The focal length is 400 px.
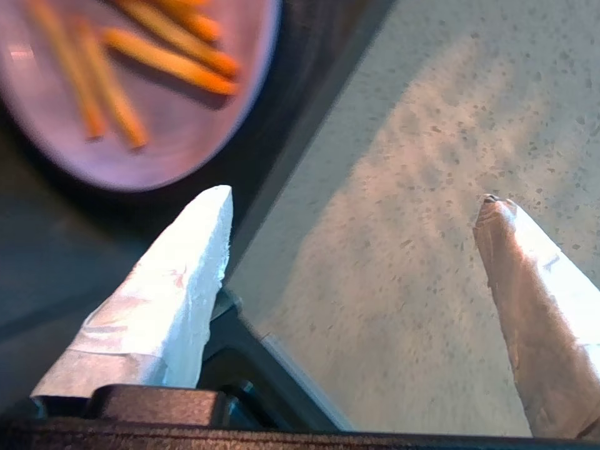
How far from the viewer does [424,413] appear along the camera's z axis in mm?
271

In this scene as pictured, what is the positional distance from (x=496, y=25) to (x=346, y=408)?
26.7 cm

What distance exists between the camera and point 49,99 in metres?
0.24

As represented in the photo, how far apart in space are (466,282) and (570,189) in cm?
7.7

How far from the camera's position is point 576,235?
0.697 feet

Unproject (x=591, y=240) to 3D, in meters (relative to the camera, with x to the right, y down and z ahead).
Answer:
(0.159, 0.009, 0.210)

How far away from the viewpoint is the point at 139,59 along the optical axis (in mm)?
225

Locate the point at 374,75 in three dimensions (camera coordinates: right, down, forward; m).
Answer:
(0.045, -0.089, 0.240)

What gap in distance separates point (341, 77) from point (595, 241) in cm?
16.3

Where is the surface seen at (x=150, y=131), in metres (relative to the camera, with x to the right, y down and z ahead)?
(-0.087, -0.055, 0.239)

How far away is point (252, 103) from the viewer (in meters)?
0.21

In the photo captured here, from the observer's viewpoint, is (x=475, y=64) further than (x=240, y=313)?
No

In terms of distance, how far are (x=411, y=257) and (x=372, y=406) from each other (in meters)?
0.12

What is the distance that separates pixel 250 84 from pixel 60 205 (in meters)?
0.18

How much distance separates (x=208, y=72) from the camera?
0.21 meters

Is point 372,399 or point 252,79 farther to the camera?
point 372,399

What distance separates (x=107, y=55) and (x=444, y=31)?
0.19m

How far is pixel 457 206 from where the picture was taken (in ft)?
0.77

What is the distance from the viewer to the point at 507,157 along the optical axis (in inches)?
8.61

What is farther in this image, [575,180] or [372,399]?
[372,399]

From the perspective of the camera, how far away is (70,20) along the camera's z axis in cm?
22.9
